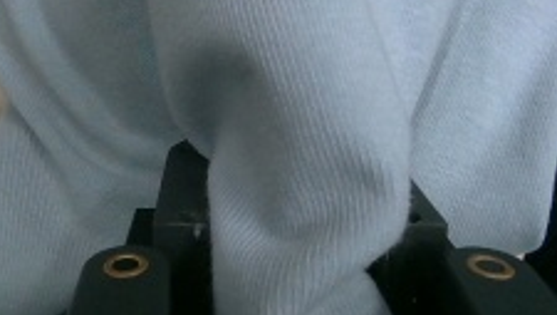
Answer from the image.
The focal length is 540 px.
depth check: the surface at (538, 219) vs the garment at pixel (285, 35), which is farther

surface at (538, 219)

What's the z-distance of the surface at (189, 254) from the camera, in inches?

3.2

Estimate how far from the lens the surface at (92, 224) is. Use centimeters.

13.0

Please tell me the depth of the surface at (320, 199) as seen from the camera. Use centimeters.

7.4

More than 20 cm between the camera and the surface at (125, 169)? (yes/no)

No.

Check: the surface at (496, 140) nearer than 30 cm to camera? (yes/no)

Yes.

